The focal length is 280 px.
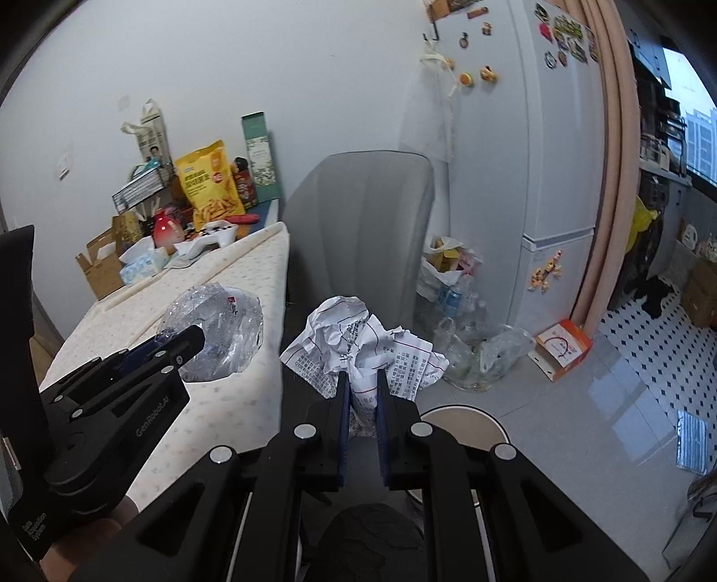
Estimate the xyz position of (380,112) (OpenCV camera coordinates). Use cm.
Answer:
(8.9, -78.5, 90.5)

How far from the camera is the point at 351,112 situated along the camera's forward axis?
88.6 centimetres

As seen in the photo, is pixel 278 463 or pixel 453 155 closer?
pixel 278 463

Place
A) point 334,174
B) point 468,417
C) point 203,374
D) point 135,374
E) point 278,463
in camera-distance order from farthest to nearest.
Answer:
point 334,174 → point 468,417 → point 203,374 → point 135,374 → point 278,463

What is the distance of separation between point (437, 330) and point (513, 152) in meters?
0.70

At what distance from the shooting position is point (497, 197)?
83.7 centimetres

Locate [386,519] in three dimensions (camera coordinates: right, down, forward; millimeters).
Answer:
(41, 314, 317)

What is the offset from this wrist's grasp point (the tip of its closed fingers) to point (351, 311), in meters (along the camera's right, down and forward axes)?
(-0.005, -0.034, 0.014)

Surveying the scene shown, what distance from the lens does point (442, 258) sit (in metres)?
1.16

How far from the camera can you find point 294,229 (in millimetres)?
729

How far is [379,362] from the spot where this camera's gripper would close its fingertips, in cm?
1.4

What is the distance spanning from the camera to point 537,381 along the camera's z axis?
3.196ft

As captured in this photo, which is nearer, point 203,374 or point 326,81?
point 203,374

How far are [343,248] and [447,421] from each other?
49.2 cm

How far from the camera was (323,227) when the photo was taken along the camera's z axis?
702 mm

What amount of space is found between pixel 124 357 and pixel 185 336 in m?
0.05

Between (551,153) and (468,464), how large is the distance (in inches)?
34.82

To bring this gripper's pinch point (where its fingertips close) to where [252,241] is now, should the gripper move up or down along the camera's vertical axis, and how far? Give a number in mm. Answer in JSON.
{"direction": "up", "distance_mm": 187}

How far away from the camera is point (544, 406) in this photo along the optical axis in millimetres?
875

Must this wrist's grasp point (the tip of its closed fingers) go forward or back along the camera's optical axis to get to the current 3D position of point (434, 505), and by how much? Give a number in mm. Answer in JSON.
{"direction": "back", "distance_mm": 82}

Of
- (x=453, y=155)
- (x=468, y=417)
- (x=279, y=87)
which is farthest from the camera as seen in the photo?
(x=453, y=155)

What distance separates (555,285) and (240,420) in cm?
113.2

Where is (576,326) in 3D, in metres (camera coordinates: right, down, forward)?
(1.068, 0.093, 1.040)

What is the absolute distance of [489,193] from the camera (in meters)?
0.87

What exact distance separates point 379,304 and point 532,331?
840 mm

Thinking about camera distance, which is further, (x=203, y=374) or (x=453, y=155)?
(x=453, y=155)

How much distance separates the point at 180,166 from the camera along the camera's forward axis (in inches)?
27.47
